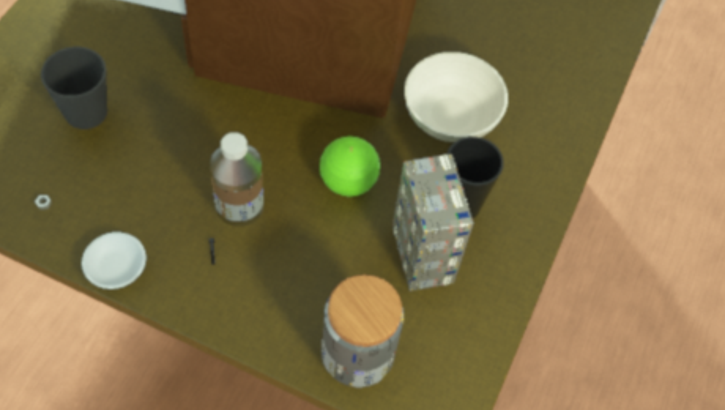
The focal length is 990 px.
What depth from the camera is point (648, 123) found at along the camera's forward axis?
2249mm

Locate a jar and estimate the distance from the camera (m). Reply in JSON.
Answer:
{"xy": [361, 330], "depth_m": 1.076}

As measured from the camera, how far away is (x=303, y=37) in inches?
49.99

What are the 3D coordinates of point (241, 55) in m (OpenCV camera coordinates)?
(-0.162, -0.201, 1.334)

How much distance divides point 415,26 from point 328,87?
7.98 inches

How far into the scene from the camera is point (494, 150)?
1.240 m

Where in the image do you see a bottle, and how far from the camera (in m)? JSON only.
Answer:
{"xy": [237, 182], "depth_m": 1.194}

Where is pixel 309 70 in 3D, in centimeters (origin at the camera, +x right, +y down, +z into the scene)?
(-7.1, -18.1, 132.7)

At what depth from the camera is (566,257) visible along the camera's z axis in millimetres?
2066

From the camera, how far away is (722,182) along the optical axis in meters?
2.183

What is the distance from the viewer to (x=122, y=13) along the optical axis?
1448 millimetres

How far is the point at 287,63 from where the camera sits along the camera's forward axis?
1.326 meters

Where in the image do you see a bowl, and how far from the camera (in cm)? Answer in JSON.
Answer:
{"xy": [456, 96], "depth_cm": 140.5}

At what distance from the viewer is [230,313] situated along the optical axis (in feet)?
4.025

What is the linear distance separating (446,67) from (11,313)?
104.3 centimetres

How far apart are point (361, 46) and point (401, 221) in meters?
0.229

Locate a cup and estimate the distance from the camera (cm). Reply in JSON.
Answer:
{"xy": [476, 167], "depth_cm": 128.6}
